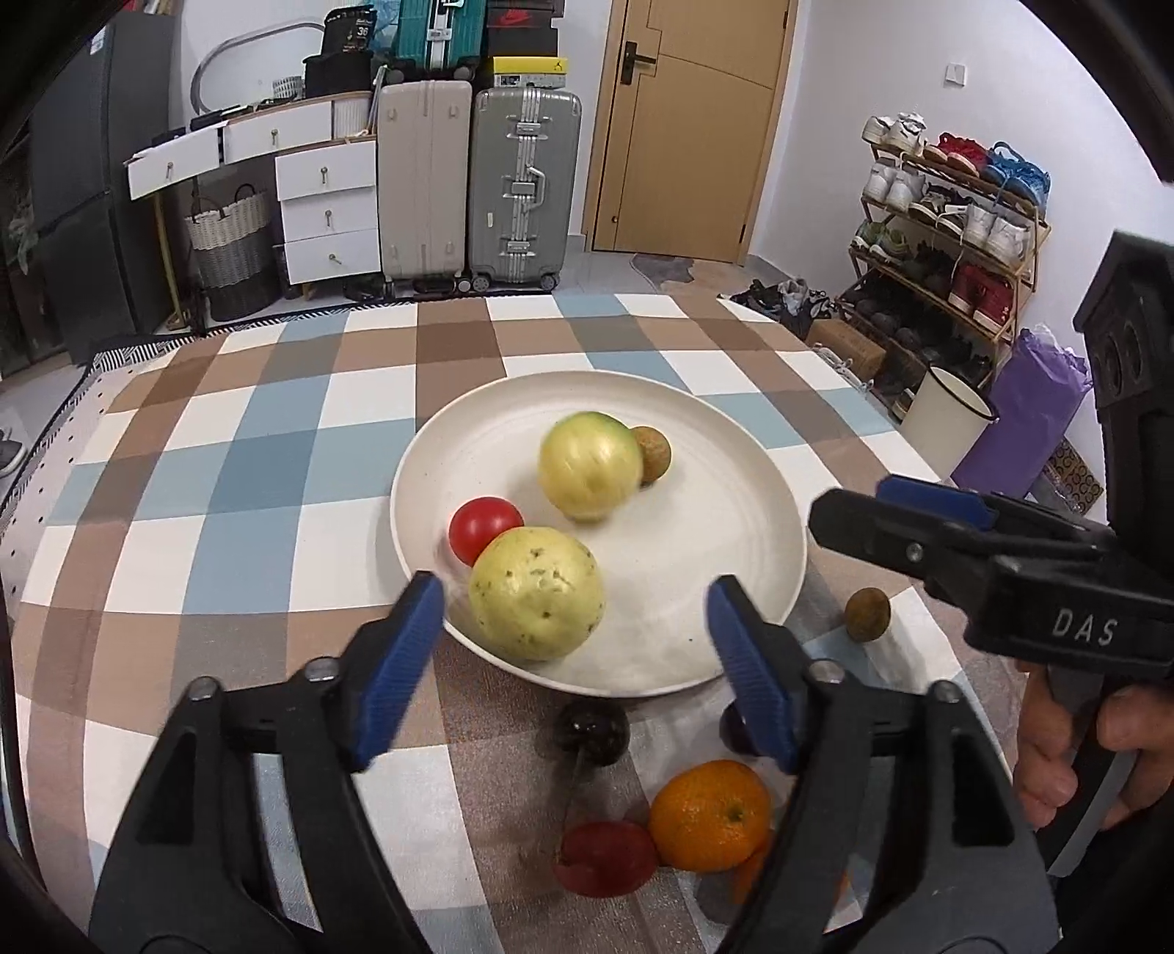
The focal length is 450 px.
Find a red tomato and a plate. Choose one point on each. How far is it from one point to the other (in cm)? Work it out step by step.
Red tomato: pixel (483, 518), depth: about 18.0 cm
Plate: pixel (723, 511), depth: about 23.5 cm
Offset in the image plane: about 11.8 cm
Depth offset = 23.5 - 18.0 = 5.5 cm
Total distance = sqrt(offset in the image plane^2 + depth offset^2) = sqrt(11.8^2 + 5.5^2) = 13.0 cm
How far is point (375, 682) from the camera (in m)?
0.070
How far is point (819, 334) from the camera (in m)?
1.288
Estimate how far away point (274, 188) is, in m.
1.150
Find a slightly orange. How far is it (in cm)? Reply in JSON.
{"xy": [711, 816], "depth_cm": 10.0}
